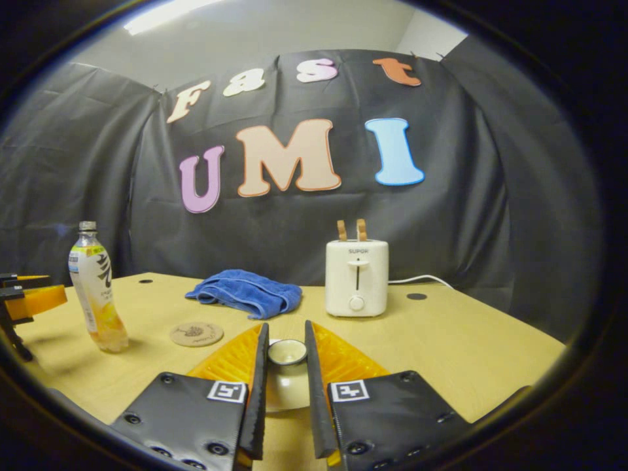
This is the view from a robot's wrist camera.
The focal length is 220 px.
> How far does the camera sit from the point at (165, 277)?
About 71.7 cm.
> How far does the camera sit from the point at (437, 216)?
About 64.7 cm.
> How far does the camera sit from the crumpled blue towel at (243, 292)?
About 44.3 cm.
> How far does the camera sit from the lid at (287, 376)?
About 9.6 cm.
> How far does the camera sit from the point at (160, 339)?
About 23.8 cm.
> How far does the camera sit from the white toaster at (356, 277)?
About 40.3 cm.
